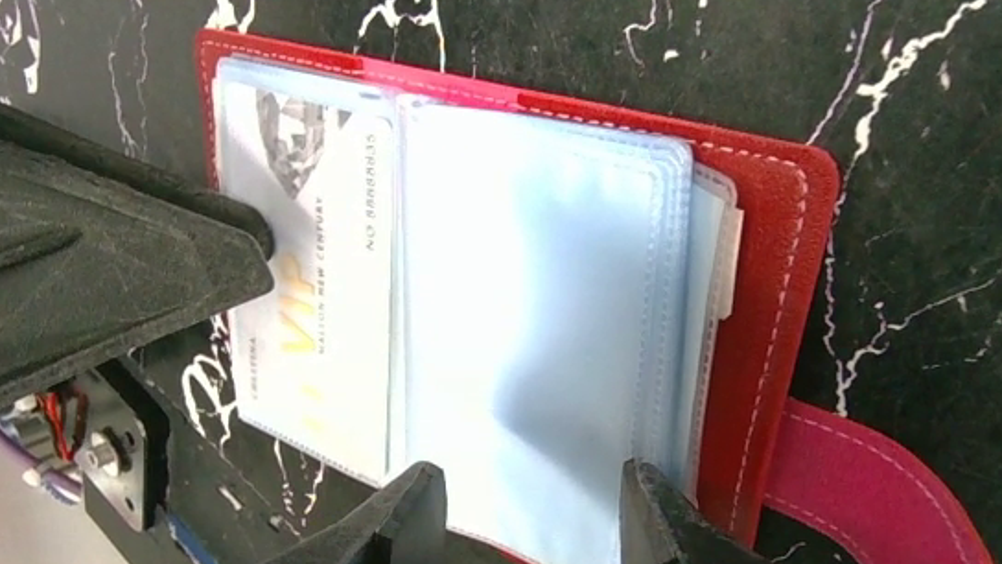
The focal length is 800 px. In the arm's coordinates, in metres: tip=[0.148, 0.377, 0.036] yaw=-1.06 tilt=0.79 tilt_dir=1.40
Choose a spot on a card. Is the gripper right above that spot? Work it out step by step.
Card: pixel (310, 249)
Where the gripper would land: (568, 453)
Error right in the picture ≈ -0.072 m
Error up in the picture ≈ 0.031 m
Picture right, in the arm's axes = (cos(yaw), sin(yaw)) = (cos(-1.06), sin(-1.06)) = (0.489, -0.872)
Picture up, in the arm's axes = (-sin(yaw), cos(yaw)) = (0.872, 0.489)
Move = error right × picture right + error up × picture up = -0.072 × (0.489, -0.872) + 0.031 × (0.872, 0.489) = (-0.008, 0.078) m
Goal = tip + move = (0.148, 0.377) + (-0.008, 0.078) = (0.140, 0.455) m
Distance to move = √((-0.008)² + 0.078²) = 0.078 m
Lined up (within 0.02 m)? 0.078 ≥ 0.02, so no
